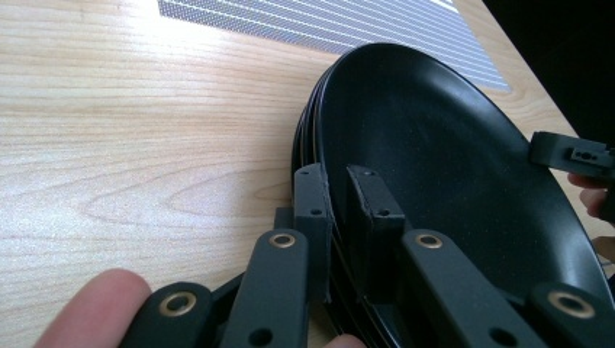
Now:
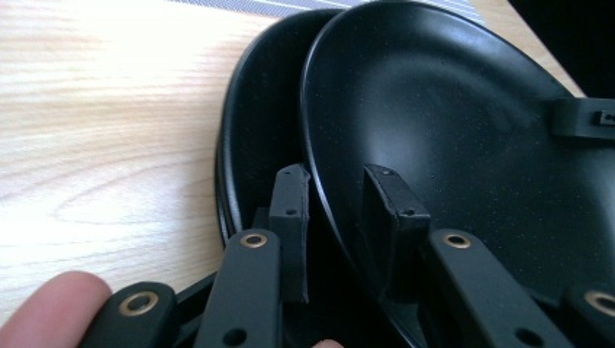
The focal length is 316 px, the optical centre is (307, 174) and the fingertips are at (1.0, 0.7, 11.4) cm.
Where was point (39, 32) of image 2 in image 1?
[152, 55]
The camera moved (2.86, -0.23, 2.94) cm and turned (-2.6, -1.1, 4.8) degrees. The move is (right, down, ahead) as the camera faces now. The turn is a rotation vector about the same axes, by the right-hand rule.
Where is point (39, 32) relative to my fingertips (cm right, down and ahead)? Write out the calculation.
In image 1: (152, 55)
Lens distortion: small
Without the rotation = (152, 55) rotated by (2.6, 1.1, -4.8) degrees = (147, 53)
Parallax in x = 147 − 39 = 108 px
Pixels from centre = 147 − 307 = -160 px
Depth = (focal length × move right − pixels from centre × move ahead) ÷ parallax = (316 × 2.86 − (-160) × 2.94) ÷ 108 = (903.76 − (-470.4)) ÷ 108 = 1374.16 ÷ 108 = 12.7 cm
Right of the camera ≈ -10.9 cm
Down from the camera ≈ -5.8 cm
Offset = (right, down, depth) − fingertips = (-10.9, -5.8, 12.7) − (1.0, 0.7, 11.4) = (-11.9, -6.5, 1.3) cm
If I closed now, would that point be between the fingertips? no
